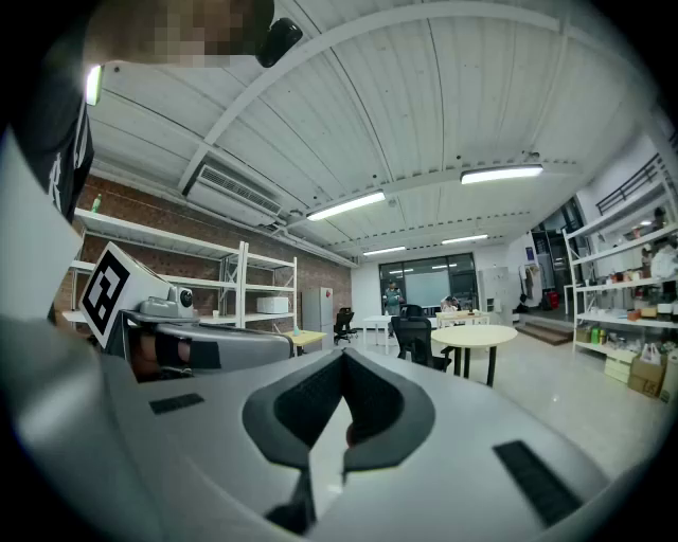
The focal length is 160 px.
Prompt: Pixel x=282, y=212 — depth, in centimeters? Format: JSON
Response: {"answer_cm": 290.7}

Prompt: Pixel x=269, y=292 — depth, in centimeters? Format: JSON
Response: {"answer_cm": 304.3}

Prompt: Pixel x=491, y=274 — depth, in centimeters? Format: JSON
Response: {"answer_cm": 401.3}

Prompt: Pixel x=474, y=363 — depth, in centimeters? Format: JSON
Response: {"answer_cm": 203.6}

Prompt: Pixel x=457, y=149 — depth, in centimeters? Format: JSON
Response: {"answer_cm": 146.2}

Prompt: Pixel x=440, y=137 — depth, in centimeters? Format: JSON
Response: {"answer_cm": 134.3}

